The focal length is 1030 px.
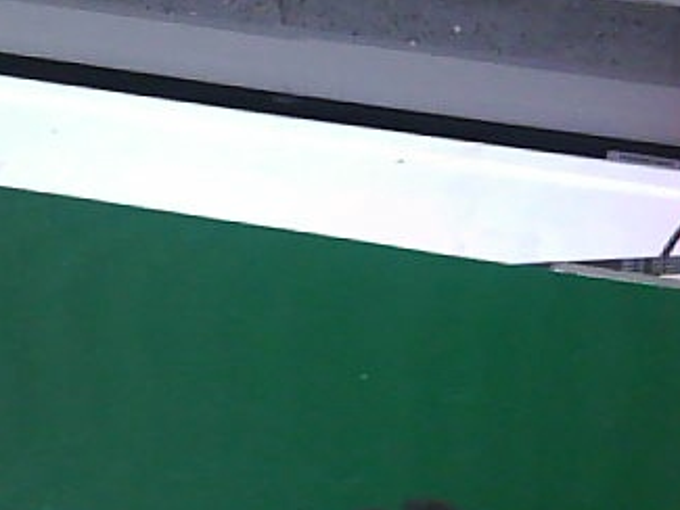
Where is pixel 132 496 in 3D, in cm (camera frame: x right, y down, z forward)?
(-6.3, 7.4, 31.4)

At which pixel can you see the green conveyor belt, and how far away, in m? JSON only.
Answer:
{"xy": [210, 396], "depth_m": 0.342}

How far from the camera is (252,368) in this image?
0.35m

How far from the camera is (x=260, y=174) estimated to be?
539 millimetres

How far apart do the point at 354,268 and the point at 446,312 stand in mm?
40

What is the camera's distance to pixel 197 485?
1.036 ft

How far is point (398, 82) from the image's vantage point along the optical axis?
55.0 centimetres

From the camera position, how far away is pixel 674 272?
1.254 feet

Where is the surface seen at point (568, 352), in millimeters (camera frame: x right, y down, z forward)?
(79, 33, 350)

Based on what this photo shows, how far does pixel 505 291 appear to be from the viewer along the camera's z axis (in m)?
0.37

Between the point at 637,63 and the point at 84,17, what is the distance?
0.29m

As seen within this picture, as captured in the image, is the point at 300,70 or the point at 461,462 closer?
the point at 461,462

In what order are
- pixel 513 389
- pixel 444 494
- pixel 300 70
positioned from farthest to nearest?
1. pixel 300 70
2. pixel 513 389
3. pixel 444 494

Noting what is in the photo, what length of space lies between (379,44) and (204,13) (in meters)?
0.09

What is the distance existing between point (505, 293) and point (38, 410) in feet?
0.54

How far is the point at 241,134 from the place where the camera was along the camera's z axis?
22.19 inches

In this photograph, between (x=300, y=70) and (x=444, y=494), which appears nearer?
(x=444, y=494)

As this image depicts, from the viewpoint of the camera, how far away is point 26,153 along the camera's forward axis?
0.56 metres
